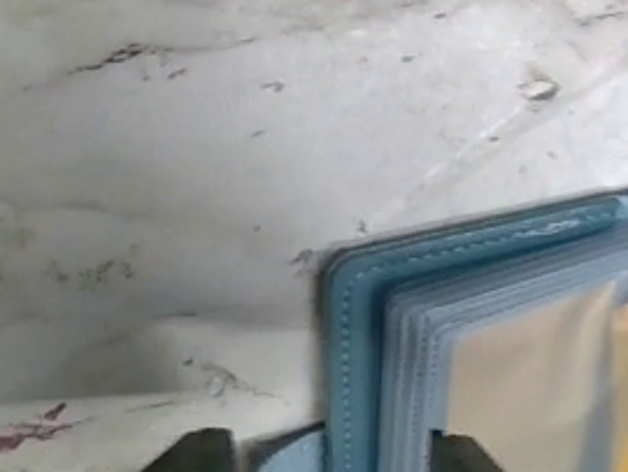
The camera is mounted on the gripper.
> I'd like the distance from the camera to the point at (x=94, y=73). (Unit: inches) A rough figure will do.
5
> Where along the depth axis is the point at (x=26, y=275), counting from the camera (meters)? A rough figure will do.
0.14
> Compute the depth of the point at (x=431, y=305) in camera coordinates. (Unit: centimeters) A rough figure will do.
16
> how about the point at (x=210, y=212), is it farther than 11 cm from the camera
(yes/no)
yes
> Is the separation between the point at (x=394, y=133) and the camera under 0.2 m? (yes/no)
yes
